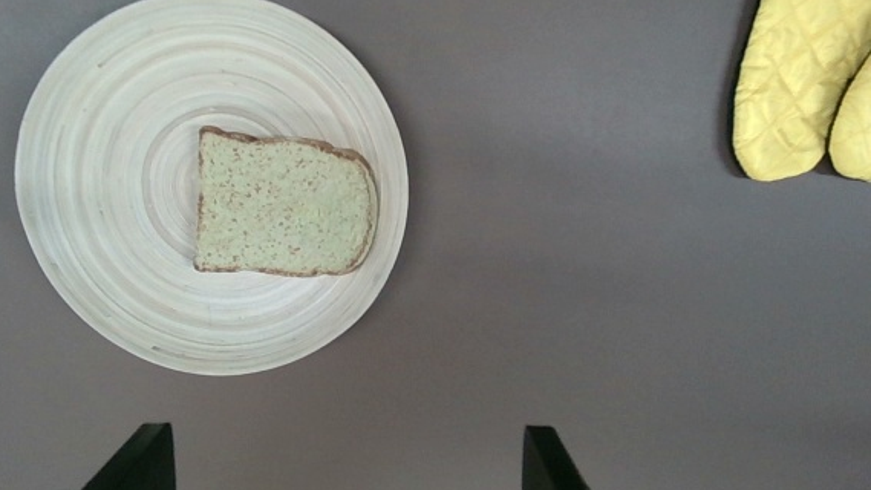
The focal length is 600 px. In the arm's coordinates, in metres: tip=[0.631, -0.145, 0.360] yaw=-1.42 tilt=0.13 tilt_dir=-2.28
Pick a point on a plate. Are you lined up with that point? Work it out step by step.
Plate: pixel (178, 62)
Spot straight below the gripper: (338, 240)
Gap right in the picture ≈ -0.119 m
Gap up in the picture ≈ 0.141 m
Picture right, in the arm's axes = (cos(yaw), sin(yaw)) = (cos(-1.42), sin(-1.42)) = (0.150, -0.989)
Picture up, in the arm's axes = (-sin(yaw), cos(yaw)) = (0.989, 0.150)
Move = gap right × picture right + gap up × picture up = -0.119 × (0.150, -0.989) + 0.141 × (0.989, 0.150) = (0.122, 0.139) m
Goal = tip + move = (0.631, -0.145) + (0.122, 0.139) = (0.753, -0.006) m
Length of the move = √(0.122² + 0.139²) = 0.185 m
Lined up (within 0.02 m)? 0.185 ≥ 0.02, so no
